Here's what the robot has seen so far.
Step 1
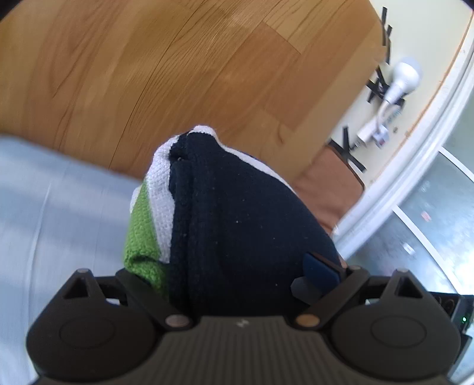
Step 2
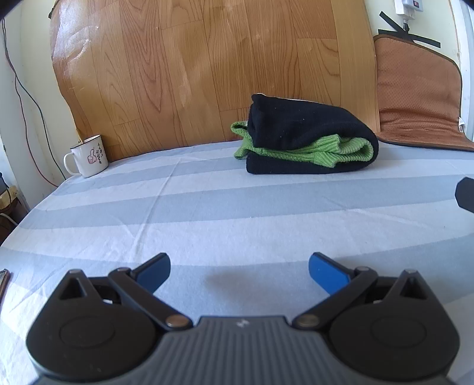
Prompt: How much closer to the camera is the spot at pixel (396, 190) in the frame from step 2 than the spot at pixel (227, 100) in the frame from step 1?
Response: 10 cm.

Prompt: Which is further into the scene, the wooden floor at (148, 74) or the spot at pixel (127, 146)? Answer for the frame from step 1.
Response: The spot at pixel (127, 146).

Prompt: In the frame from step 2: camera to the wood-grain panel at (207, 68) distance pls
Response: 38 cm.

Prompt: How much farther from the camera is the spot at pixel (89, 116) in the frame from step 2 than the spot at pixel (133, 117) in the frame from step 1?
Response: 15 cm.

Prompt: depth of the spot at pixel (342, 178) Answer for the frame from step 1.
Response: 55 cm.

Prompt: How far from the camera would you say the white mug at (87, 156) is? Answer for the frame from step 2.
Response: 42 cm.

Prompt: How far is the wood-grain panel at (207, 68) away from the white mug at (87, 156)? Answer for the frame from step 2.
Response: 33 cm.

